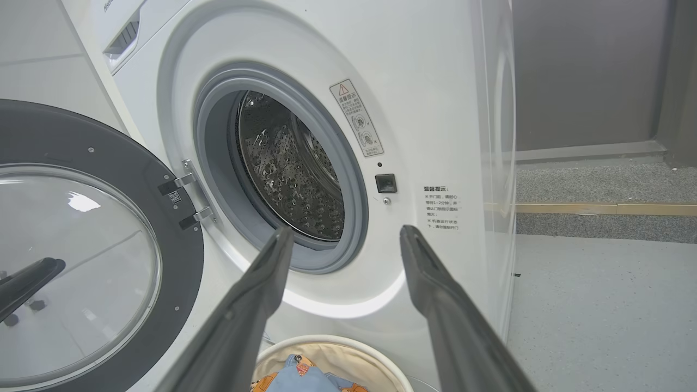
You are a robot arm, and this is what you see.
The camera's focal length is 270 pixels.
Say the depth of the door at [81, 245]. Report lengths in cm. Number only. 39.5
Tell me the distance between the camera and the wooden strip. Report lengths in cm. Number only. 73.9
What's the range from the camera to the point at [561, 171] (cm)? Number only. 91.0
Tell me how far into the scene the point at [554, 351] sits, measured from the camera. Report lengths in cm. Number only. 53.4
